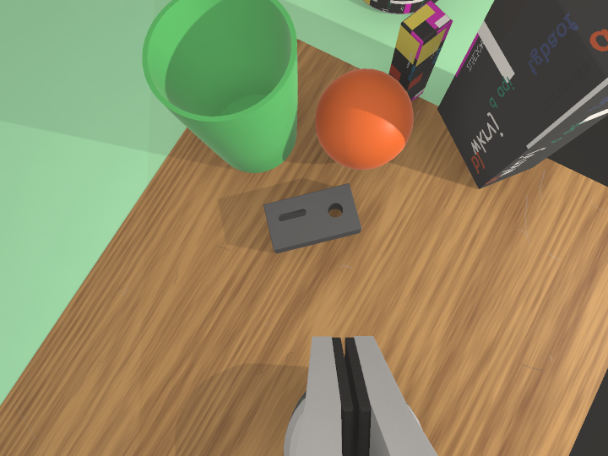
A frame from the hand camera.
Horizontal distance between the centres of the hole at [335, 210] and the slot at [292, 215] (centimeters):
3
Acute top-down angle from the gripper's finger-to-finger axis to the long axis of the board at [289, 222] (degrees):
13
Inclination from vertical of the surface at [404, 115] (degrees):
39
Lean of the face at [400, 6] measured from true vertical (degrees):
0
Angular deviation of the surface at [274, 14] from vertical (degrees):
4
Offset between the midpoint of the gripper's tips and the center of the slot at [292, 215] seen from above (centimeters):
9
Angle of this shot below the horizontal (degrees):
78
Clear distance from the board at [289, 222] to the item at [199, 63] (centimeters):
3
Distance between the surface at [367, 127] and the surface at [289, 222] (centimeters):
8
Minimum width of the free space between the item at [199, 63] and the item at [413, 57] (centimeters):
7
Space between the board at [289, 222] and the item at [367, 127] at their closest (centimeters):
1
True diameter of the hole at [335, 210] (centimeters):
1
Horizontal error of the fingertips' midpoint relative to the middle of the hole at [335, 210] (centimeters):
9
